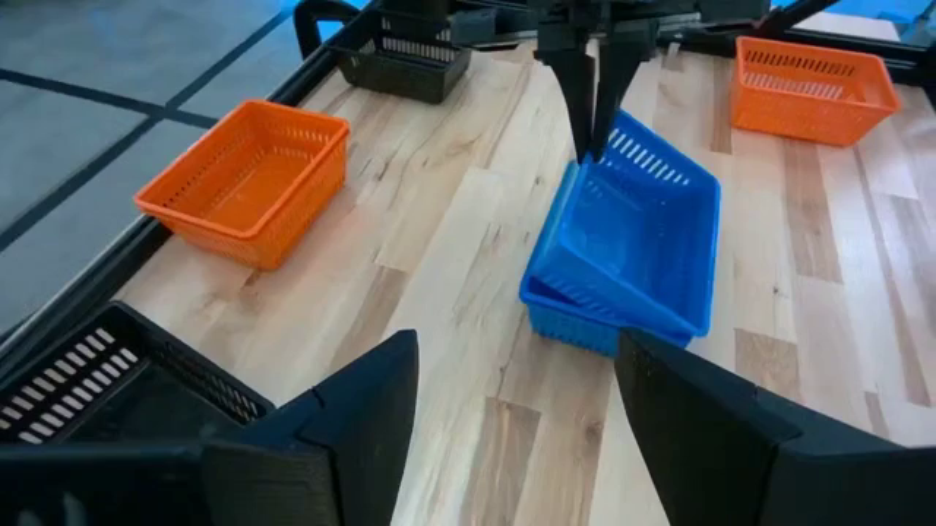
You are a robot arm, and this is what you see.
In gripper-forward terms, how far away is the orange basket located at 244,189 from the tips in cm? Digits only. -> 35.8
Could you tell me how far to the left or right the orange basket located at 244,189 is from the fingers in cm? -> 23.2 to the left
